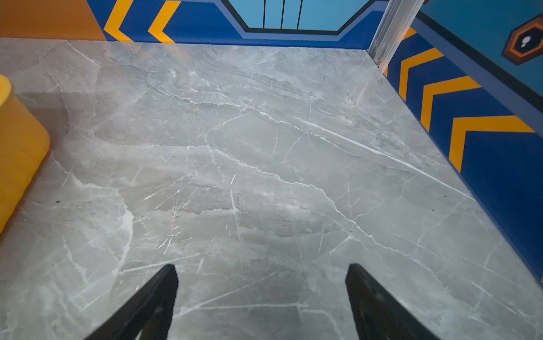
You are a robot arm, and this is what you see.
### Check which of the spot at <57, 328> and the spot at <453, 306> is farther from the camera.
the spot at <453, 306>

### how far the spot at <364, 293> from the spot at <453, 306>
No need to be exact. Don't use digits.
one hundred fifty-nine millimetres

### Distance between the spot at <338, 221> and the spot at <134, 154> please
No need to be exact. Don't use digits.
two hundred thirty-eight millimetres

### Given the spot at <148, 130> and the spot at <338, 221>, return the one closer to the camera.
the spot at <338, 221>

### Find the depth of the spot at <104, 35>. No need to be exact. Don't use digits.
three hundred eighty-three millimetres

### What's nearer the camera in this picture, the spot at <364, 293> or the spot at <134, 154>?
the spot at <364, 293>

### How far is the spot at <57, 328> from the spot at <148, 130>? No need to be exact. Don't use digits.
one hundred eighty-six millimetres

